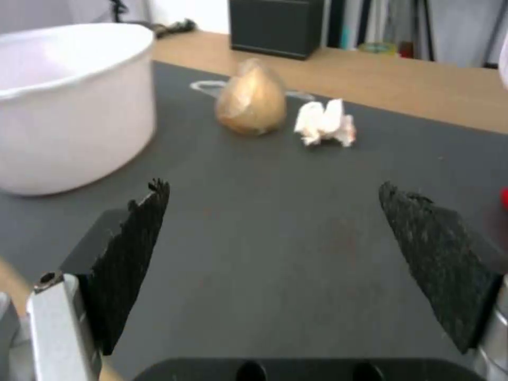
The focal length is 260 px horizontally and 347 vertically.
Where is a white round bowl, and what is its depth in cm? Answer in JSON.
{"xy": [78, 109], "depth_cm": 23.7}
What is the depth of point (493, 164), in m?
0.295
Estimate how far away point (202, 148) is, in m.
0.324
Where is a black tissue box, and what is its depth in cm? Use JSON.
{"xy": [283, 28], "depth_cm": 56.9}
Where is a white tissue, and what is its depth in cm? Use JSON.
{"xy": [318, 125], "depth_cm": 31.1}
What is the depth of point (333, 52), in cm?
60.9
